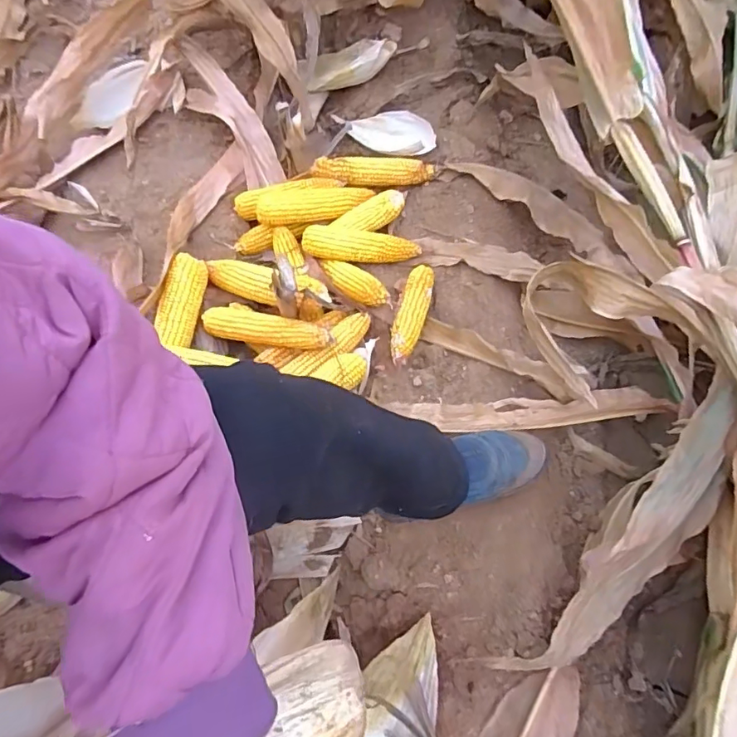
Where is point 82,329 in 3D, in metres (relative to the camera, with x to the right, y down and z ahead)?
(-0.110, -0.015, 0.198)

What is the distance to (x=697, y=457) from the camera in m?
0.586

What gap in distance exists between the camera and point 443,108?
3.193ft

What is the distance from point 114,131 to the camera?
38.04 inches

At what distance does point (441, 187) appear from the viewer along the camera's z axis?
34.87 inches

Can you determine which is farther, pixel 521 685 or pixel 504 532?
pixel 504 532

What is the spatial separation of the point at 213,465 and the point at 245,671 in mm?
128

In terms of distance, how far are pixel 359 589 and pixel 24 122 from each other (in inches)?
35.47

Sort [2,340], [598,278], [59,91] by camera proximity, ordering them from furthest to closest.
[59,91] > [598,278] > [2,340]

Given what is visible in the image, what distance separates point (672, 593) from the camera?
0.720 m

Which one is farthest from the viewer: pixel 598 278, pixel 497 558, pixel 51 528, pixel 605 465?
pixel 605 465

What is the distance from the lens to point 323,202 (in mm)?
868

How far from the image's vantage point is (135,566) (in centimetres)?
21.9

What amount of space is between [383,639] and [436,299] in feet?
1.599

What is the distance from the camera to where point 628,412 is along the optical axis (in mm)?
689

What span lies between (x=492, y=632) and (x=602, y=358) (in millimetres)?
450

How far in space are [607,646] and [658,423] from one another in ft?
1.126

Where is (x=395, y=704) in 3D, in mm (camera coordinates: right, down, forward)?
(31, 388, 596)

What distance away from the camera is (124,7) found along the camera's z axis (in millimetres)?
854

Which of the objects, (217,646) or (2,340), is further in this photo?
(217,646)

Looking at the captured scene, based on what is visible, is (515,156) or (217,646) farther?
(515,156)

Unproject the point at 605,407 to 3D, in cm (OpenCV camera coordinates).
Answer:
(31.5, 5.1, 68.5)

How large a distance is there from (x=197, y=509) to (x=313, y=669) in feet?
0.623
